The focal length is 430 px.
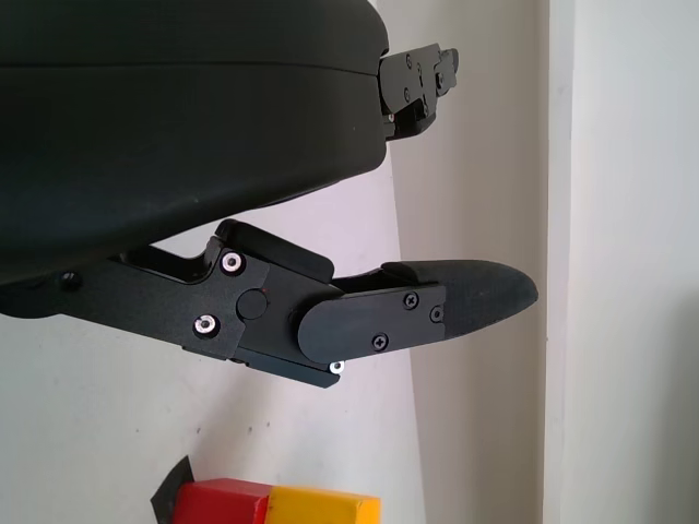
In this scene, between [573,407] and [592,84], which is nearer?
[592,84]

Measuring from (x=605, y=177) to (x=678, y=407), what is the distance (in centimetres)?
33.1

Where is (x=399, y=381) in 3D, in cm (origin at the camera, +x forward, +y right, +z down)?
(53.0, 6.3, 15.3)

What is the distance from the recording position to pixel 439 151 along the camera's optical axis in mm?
448

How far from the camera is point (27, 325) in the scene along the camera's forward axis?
5.94 inches

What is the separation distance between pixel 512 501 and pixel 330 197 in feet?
1.73

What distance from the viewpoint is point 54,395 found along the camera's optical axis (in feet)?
0.52

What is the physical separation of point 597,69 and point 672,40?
7.0 centimetres

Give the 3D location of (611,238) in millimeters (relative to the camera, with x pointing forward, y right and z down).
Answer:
(495, 306, -22)

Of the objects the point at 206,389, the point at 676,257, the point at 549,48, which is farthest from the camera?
the point at 676,257

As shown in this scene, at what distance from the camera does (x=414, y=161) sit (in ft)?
1.50

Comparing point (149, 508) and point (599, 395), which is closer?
point (149, 508)

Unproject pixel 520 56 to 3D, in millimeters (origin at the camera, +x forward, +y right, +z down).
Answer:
(393, 160, -187)

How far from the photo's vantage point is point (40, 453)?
0.15 m

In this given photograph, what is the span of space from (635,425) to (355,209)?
50.3cm

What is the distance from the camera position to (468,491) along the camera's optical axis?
2.005ft

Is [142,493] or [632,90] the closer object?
[142,493]

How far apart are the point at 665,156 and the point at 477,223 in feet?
0.71

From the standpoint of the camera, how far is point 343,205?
1.223 ft

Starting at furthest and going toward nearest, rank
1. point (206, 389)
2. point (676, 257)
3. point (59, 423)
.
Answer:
point (676, 257) > point (206, 389) > point (59, 423)

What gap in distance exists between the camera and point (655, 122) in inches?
17.71

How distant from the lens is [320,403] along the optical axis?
352 mm
